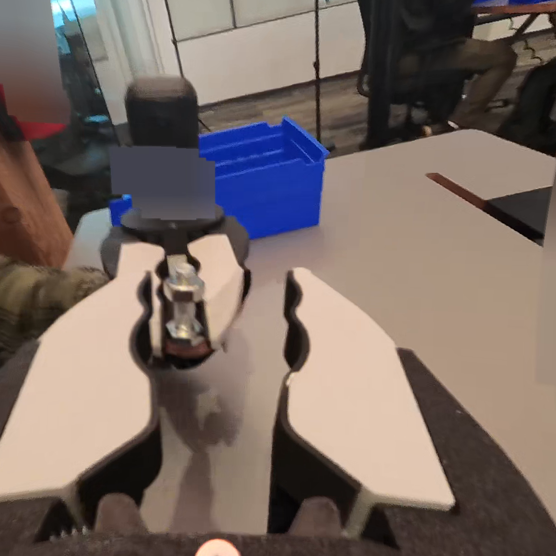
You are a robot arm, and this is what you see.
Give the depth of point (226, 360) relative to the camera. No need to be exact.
37 centimetres
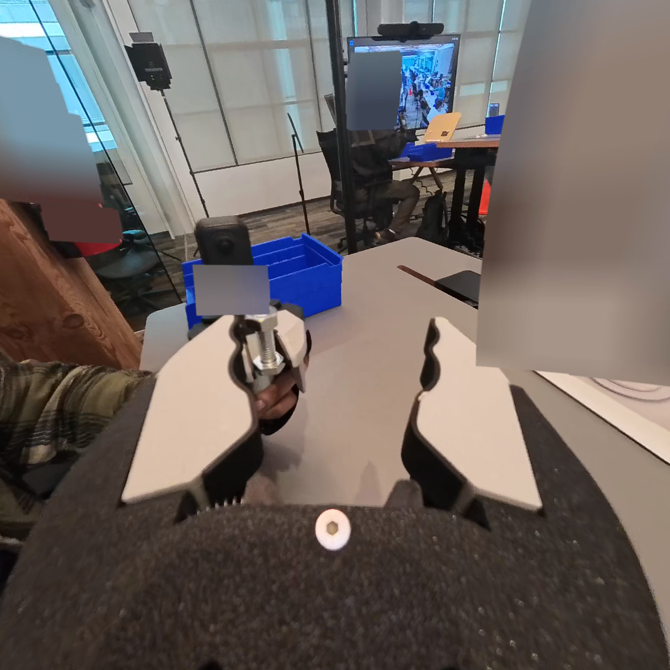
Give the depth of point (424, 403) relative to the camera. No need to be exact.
8 centimetres
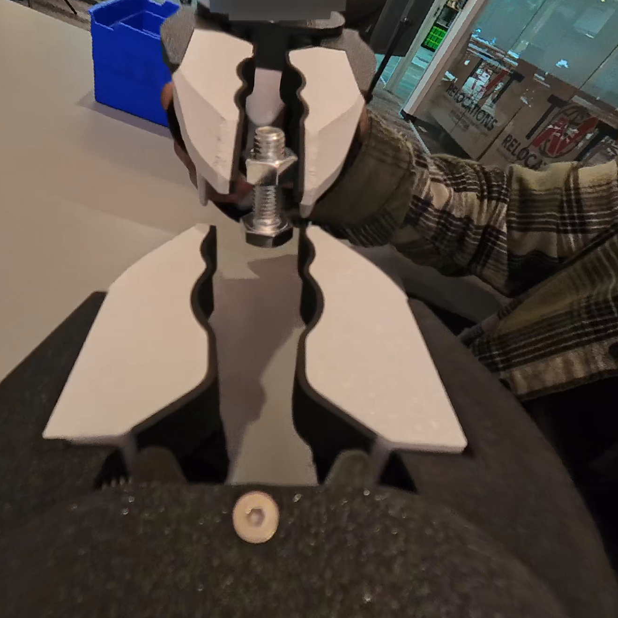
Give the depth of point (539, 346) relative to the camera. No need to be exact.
35 centimetres
